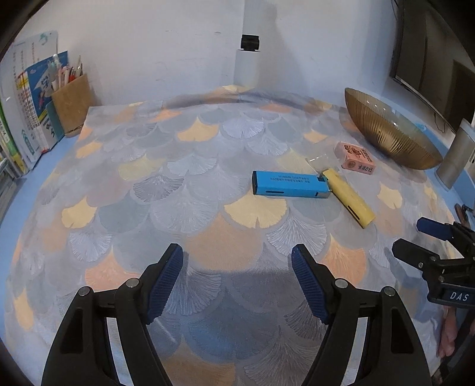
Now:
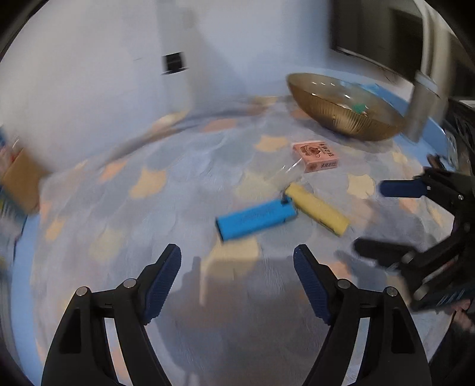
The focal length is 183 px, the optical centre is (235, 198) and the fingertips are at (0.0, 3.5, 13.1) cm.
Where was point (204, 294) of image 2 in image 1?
[220, 232]
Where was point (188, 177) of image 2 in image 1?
[238, 137]
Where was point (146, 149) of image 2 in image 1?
[204, 107]
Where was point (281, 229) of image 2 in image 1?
[311, 201]
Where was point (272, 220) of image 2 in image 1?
[305, 189]
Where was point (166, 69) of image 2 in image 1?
[241, 47]
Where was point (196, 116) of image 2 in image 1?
[258, 95]
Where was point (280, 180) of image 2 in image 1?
[320, 163]
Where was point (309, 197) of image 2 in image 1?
[343, 184]
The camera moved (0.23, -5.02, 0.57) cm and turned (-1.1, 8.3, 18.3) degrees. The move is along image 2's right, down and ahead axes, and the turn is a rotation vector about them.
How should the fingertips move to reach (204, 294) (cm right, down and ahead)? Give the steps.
Match in image 1: (220, 232)
Lens distortion: too large to triangulate
Depth ≈ 13.4 cm
Right of the camera ≈ -2.6 cm
Down from the camera ≈ 8.0 cm
Offset = (right, down, depth) − fingertips = (-2.6, 8.0, 13.4) − (0.0, 3.5, 13.1) = (-2.6, 4.5, 0.3) cm
Would closing now pinch that exact spot? no
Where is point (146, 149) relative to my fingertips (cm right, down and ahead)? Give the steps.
Match in image 1: (204, 107)
Lens distortion: too large to triangulate
Depth ≈ 24.5 cm
Right of the camera ≈ -13.3 cm
Down from the camera ≈ -7.3 cm
Offset = (right, down, depth) − fingertips = (-13.3, -7.3, 24.5) − (0.0, 3.5, 13.1) = (-13.3, -10.8, 11.4) cm
Would closing now pinch that exact spot? no
